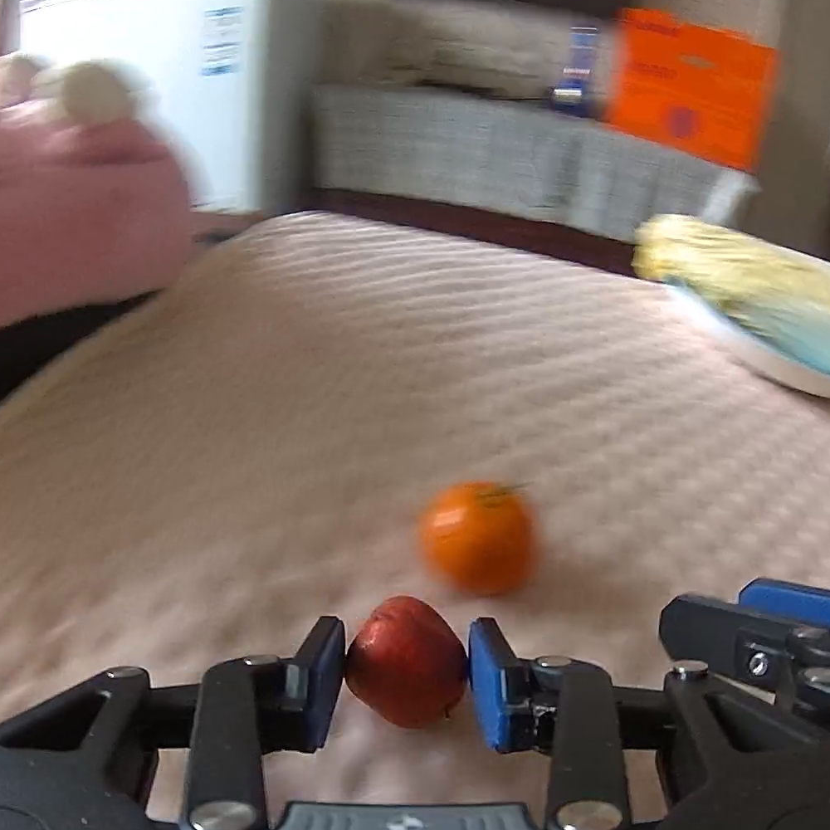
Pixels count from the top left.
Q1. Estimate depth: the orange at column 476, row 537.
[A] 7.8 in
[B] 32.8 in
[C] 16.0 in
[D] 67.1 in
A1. A

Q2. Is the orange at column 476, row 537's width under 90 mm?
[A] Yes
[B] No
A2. A

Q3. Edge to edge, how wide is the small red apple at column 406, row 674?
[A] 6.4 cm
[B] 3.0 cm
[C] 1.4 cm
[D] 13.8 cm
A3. B

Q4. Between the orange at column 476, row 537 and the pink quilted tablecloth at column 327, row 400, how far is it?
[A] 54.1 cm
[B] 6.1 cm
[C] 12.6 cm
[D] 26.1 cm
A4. C

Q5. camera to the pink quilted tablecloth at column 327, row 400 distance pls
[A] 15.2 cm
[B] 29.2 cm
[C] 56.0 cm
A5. B

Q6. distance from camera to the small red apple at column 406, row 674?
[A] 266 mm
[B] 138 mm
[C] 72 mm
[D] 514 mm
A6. B

